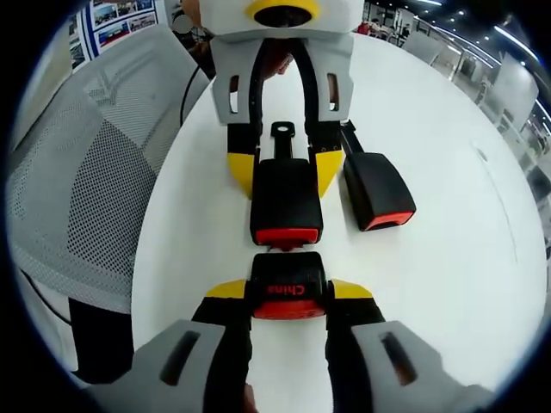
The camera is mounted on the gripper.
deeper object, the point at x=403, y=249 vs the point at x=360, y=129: The point at x=360, y=129.
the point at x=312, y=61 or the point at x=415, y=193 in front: The point at x=312, y=61.
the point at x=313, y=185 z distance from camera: 14.2 centimetres.
